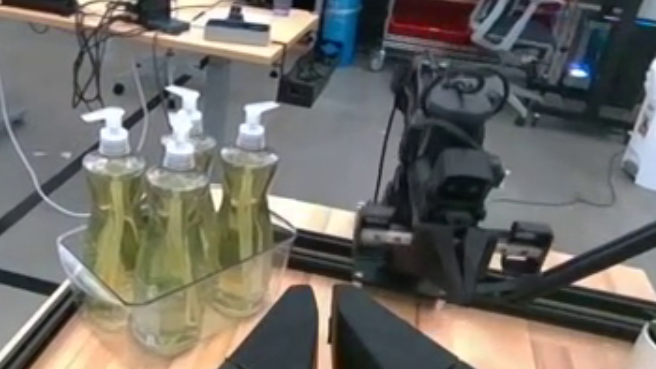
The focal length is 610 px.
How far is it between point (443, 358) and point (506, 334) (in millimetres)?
727

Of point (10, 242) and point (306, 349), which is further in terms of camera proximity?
point (10, 242)

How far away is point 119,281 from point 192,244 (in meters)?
0.09

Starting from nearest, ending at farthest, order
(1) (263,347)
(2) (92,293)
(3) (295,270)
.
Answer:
(1) (263,347), (2) (92,293), (3) (295,270)

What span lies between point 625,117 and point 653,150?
830 millimetres

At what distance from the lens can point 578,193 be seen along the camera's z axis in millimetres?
3214

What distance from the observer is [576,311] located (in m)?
0.79

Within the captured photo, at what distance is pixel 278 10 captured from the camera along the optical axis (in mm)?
2408

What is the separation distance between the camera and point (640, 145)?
3421mm

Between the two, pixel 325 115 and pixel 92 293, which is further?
pixel 325 115

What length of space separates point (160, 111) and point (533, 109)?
2.45m

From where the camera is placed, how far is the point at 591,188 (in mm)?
3284

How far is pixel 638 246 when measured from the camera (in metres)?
0.72

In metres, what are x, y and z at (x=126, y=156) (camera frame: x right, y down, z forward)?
(-0.198, -0.028, 0.579)

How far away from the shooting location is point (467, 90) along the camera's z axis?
0.62m

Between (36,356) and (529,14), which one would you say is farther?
(529,14)

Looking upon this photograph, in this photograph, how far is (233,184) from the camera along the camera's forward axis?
0.64 meters

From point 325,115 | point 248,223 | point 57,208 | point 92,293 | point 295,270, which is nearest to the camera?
point 92,293

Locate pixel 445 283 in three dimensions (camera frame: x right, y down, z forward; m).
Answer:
(0.104, 0.090, 0.559)

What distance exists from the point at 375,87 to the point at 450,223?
379.5 centimetres

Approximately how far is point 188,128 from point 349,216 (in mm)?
416

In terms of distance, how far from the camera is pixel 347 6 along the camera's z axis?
4.41 metres

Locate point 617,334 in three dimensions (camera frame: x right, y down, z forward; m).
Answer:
(0.358, 0.187, 0.780)
